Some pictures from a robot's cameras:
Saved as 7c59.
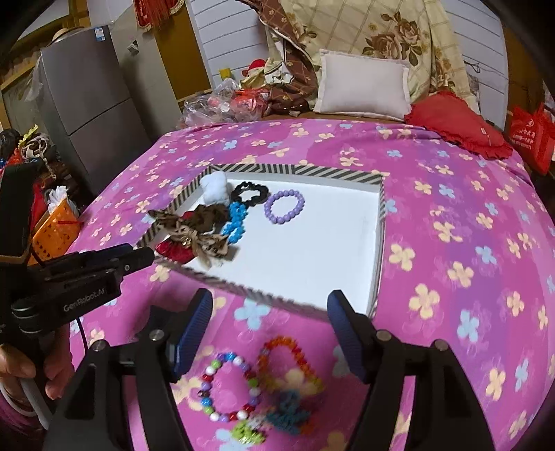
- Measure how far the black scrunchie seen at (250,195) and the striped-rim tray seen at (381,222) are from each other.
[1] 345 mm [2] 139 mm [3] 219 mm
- 3
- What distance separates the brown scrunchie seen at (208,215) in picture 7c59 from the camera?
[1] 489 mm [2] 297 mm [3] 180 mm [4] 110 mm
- 2
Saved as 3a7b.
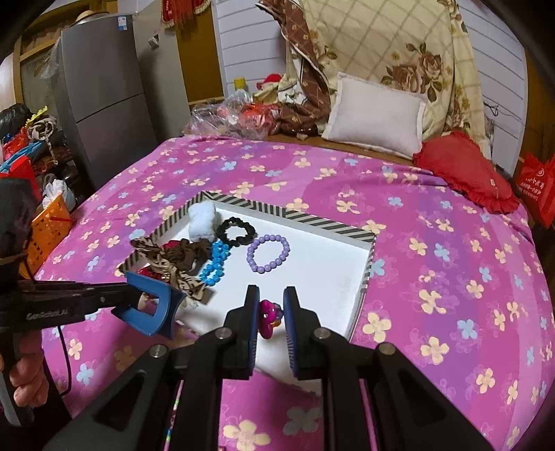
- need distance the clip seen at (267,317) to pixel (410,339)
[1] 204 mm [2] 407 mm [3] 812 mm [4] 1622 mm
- 1
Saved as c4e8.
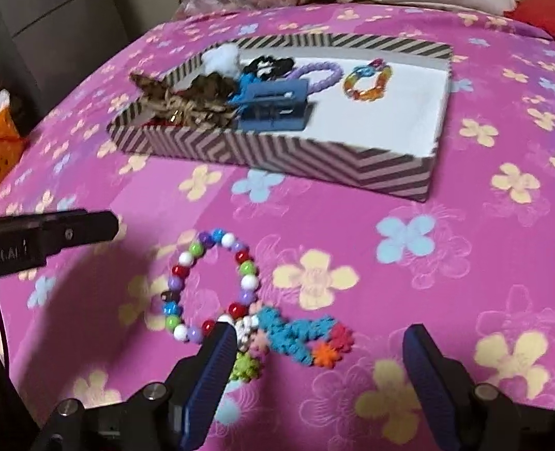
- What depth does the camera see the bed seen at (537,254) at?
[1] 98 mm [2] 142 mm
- 2
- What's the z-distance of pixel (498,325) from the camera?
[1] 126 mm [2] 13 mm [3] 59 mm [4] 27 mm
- 1
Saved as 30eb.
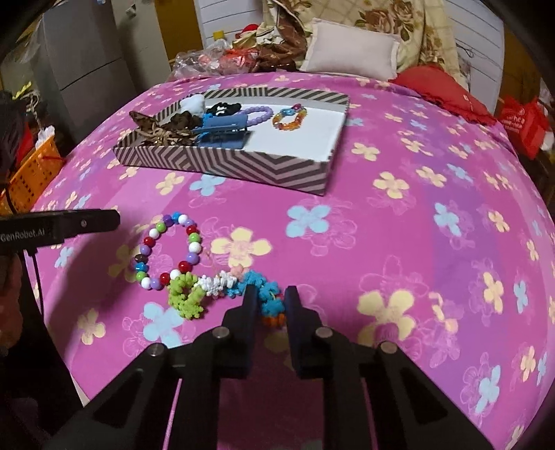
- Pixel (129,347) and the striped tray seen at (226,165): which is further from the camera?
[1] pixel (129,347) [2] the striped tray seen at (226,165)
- 2
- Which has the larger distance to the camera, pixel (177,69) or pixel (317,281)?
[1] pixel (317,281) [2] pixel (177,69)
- 2
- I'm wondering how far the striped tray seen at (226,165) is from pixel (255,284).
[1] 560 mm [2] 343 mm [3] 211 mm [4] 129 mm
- 4
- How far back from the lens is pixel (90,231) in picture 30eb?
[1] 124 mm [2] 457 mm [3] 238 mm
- 1
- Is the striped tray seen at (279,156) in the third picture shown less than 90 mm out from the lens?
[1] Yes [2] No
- 2
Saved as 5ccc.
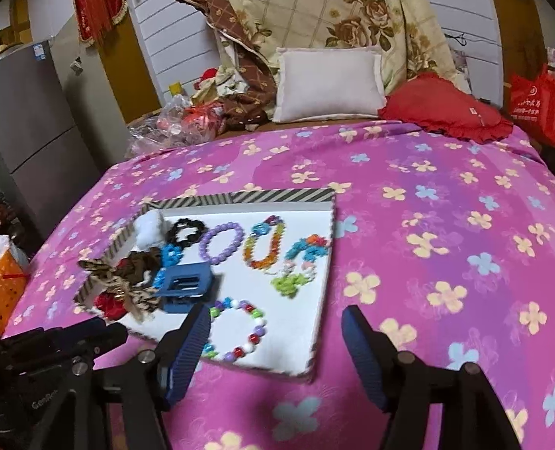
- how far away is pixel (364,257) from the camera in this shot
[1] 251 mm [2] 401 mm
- 1
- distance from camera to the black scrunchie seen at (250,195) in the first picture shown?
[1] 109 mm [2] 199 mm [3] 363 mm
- 3
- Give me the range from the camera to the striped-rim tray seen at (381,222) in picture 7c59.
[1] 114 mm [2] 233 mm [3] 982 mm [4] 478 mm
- 2
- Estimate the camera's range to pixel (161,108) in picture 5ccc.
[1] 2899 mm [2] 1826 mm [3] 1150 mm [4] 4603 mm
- 3
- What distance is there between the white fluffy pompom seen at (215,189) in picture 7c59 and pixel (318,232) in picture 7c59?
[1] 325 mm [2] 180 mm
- 2
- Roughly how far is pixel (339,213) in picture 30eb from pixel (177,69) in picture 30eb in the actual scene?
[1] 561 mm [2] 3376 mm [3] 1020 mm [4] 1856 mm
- 3
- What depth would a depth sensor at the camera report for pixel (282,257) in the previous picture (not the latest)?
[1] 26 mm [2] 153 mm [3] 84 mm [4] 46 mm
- 2
